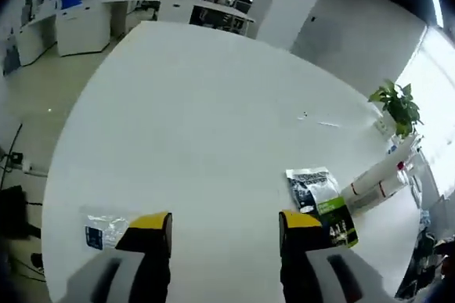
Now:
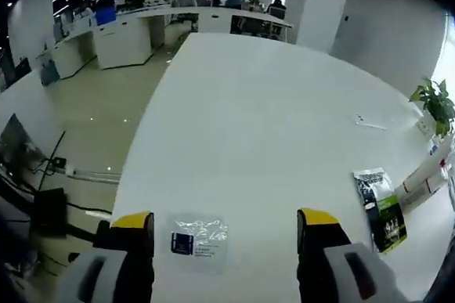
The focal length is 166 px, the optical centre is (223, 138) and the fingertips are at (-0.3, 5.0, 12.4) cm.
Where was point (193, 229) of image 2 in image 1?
[102, 223]
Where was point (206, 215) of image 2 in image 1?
[120, 211]
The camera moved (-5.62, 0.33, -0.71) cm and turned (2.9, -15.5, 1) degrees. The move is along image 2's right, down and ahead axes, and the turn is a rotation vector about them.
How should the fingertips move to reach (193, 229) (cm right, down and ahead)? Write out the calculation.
In image 1: (102, 223)
Lens distortion: too large to triangulate
Estimated depth ≈ 15.1 cm
Right of the camera ≈ -3.1 cm
Down from the camera ≈ 9.4 cm
From the fingertips = (right, down, depth) - fingertips = (-3.1, 9.4, 15.1) - (-0.3, 5.0, 12.4) = (-2.8, 4.4, 2.7) cm
Would the fingertips close on that exact spot? no
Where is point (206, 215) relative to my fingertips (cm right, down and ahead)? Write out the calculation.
In image 1: (120, 211)
Lens distortion: too large to triangulate
Estimated depth ≈ 16.3 cm
Right of the camera ≈ -1.8 cm
Down from the camera ≈ 8.3 cm
From the fingertips = (right, down, depth) - fingertips = (-1.8, 8.3, 16.3) - (-0.3, 5.0, 12.4) = (-1.5, 3.3, 3.9) cm
Would the fingertips close on that exact spot? no
